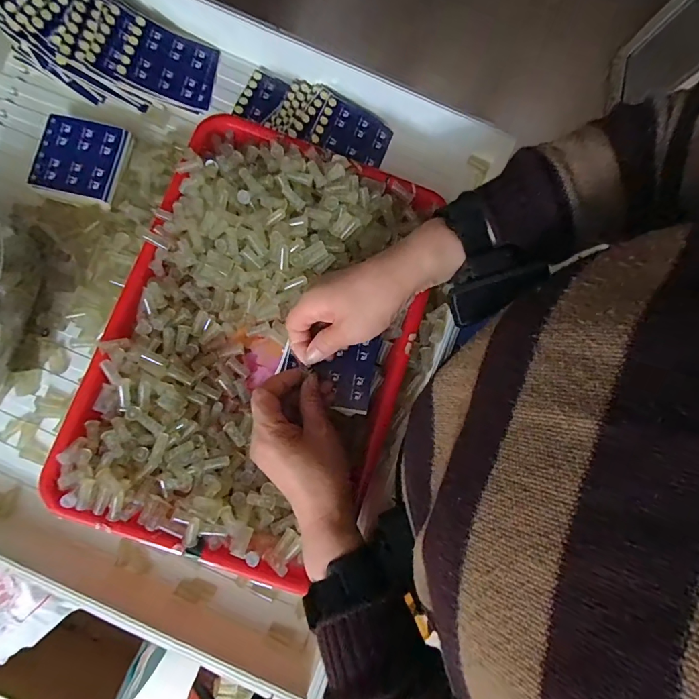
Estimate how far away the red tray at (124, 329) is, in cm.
37.4
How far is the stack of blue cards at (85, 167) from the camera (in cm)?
41.9
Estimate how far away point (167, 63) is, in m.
0.44
